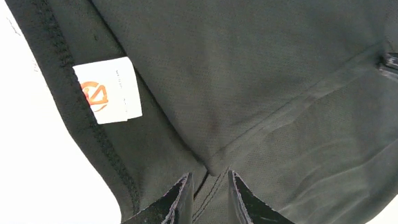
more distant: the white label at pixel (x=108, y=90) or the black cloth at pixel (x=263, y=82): black cloth
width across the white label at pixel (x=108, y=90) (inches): 1.0
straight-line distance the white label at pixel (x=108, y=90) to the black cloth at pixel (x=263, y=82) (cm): 9.2
